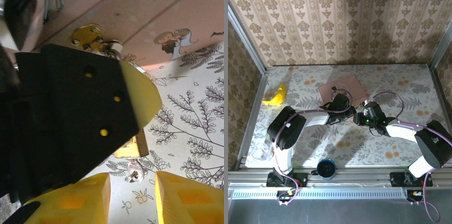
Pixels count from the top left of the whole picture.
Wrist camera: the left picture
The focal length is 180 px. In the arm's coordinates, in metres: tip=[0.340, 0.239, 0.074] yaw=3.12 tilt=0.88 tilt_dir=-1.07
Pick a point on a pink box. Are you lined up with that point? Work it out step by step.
Pink box: pixel (133, 19)
Going straight down, the gripper lands at: (172, 175)
Offset right in the image ≈ 0.010 m, ignoring height (the point only appears left of the landing spot because of the viewpoint)
Offset up in the image ≈ 0.090 m
Image right, in the arm's axes = (cos(yaw), sin(yaw)) = (cos(3.12), sin(3.12)) = (-1.000, 0.022)
Image up, in the arm's axes = (-sin(yaw), cos(yaw)) = (-0.022, -1.000)
Move = offset right · image right + offset up · image up = 0.010 · (-1.000, 0.022) + 0.090 · (-0.022, -1.000) = (-0.012, -0.090) m
New position = tip + move = (0.340, 0.239) + (-0.012, -0.090) = (0.328, 0.149) m
Distance to move = √((-0.012)² + (-0.090)²) = 0.091 m
Lined up (within 0.02 m)? 0.091 ≥ 0.02, so no
